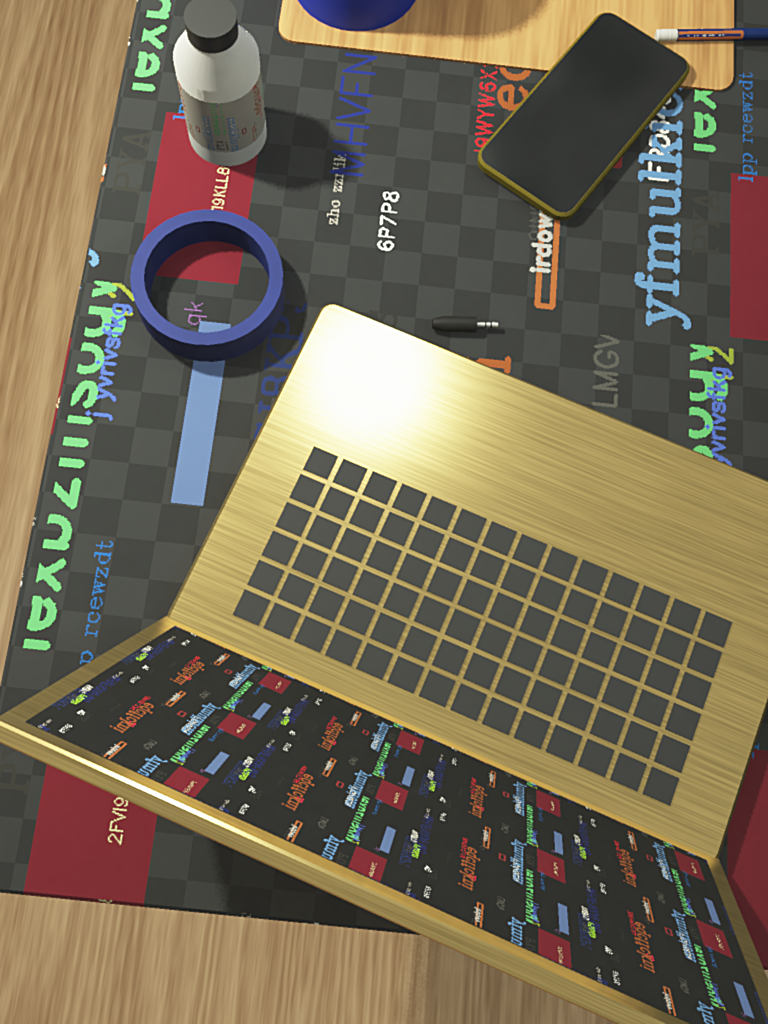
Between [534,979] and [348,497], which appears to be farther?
[348,497]

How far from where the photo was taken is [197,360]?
26.93 inches

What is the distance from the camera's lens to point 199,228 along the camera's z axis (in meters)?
0.693

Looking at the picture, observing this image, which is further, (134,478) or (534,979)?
(134,478)

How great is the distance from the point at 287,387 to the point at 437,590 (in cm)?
15.3

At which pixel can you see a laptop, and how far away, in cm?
(461, 676), 62.2 cm

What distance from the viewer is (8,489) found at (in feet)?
4.993

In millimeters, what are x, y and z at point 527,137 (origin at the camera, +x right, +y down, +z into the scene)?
(94, -246, 729)

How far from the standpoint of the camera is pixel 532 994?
53.56 inches

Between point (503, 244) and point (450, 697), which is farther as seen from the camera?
point (503, 244)

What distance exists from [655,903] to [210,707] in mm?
223

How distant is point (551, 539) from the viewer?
0.648 m

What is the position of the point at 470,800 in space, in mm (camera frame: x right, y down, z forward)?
(42, 140, 538)

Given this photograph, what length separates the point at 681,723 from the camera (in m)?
0.618

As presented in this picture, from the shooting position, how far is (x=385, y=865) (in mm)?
436

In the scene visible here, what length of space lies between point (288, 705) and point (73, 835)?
146mm

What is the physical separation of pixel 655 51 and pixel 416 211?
20.3 centimetres

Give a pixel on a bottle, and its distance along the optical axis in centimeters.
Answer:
(220, 84), 65.2 centimeters

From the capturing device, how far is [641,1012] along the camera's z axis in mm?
405
